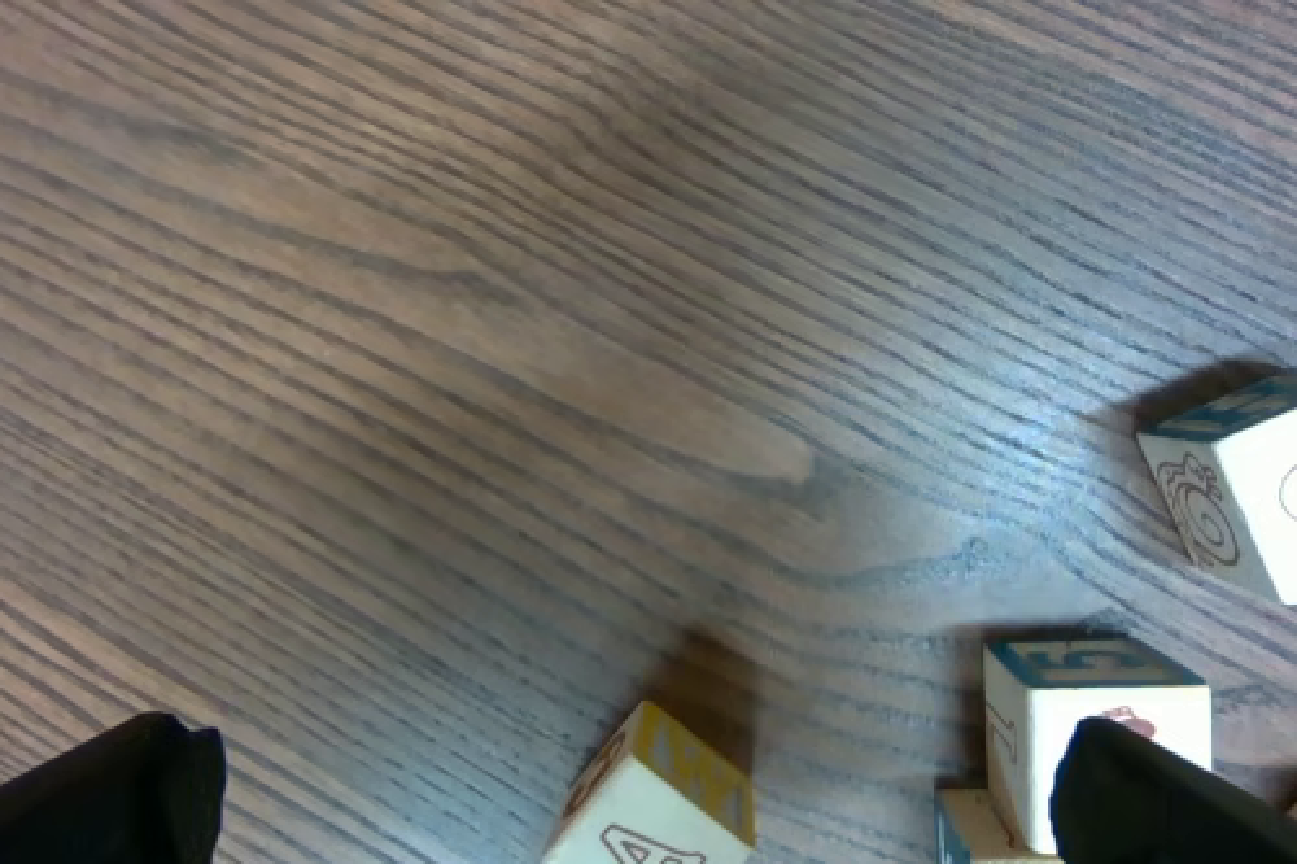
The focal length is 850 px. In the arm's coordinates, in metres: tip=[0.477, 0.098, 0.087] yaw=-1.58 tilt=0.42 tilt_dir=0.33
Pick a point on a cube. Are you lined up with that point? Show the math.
Cube: at (1290, 468)
Spot straight below the gripper: (661, 597)
Error right in the picture ≈ 0.106 m
Error up in the picture ≈ 0.032 m
Picture right, in the arm's axes = (cos(yaw), sin(yaw)) = (cos(-1.58), sin(-1.58)) = (-0.009, -1.000)
Picture up, in the arm's axes = (-sin(yaw), cos(yaw)) = (1.000, -0.009)
Move = error right × picture right + error up × picture up = 0.106 × (-0.009, -1.000) + 0.032 × (1.000, -0.009) = (0.031, -0.106) m
Target = tip + move = (0.477, 0.098) + (0.031, -0.106) = (0.508, -0.008) m
Distance to move = √(0.031² + (-0.106)²) = 0.110 m
Lined up (within 0.02 m)? 0.110 ≥ 0.02, so no
